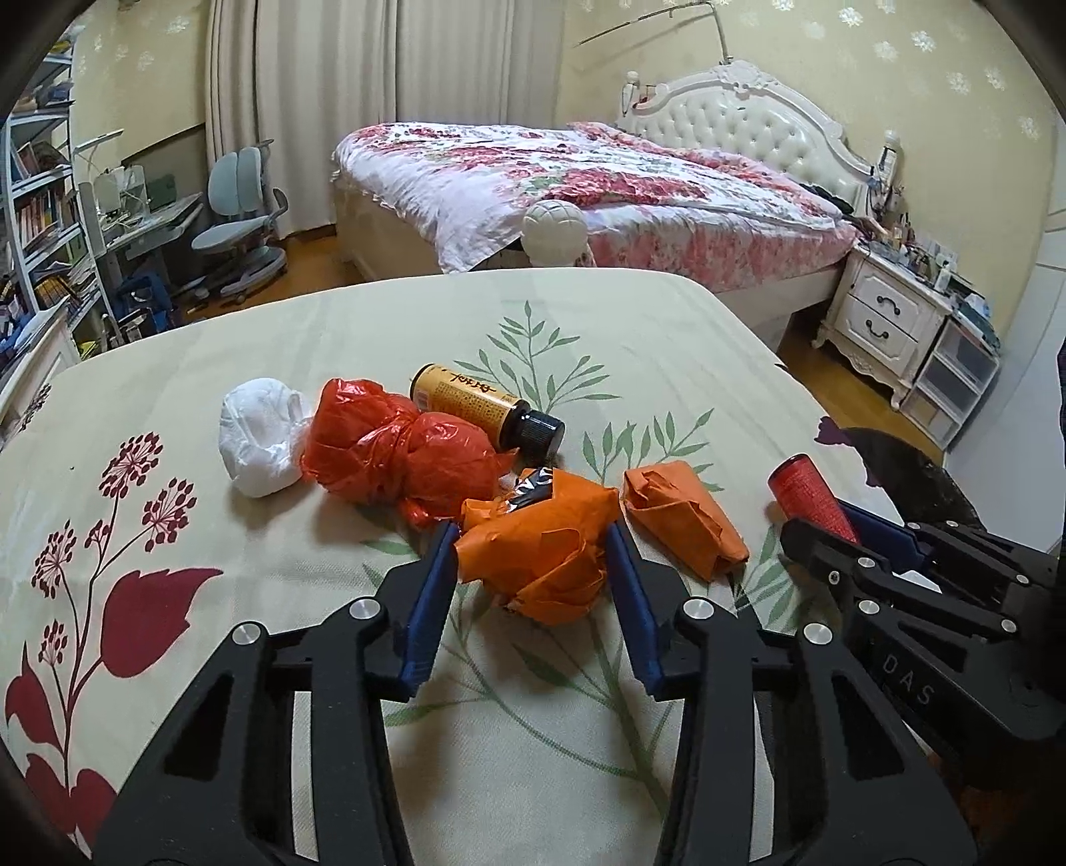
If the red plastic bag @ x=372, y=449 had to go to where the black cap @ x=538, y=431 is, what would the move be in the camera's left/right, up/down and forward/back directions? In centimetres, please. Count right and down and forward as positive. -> 5.8, -0.6, 3.1
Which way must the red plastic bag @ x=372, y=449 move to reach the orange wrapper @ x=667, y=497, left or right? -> right
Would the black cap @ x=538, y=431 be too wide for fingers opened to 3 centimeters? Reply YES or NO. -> NO
